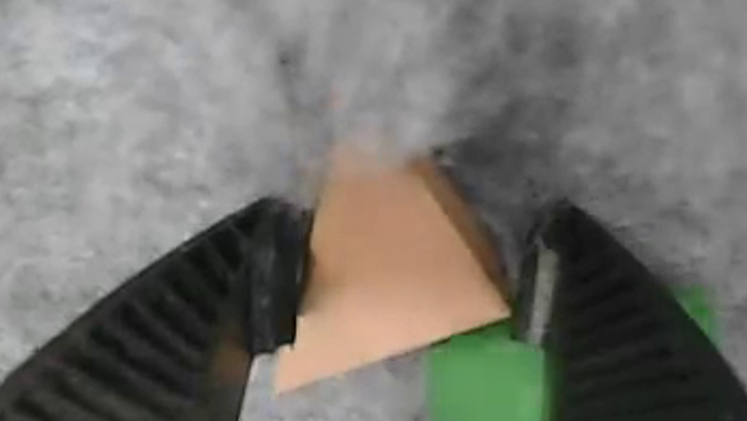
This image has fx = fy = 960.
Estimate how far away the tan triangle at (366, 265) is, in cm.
11.8
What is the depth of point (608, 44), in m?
0.105
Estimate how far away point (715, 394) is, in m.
0.092
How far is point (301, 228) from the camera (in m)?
0.119
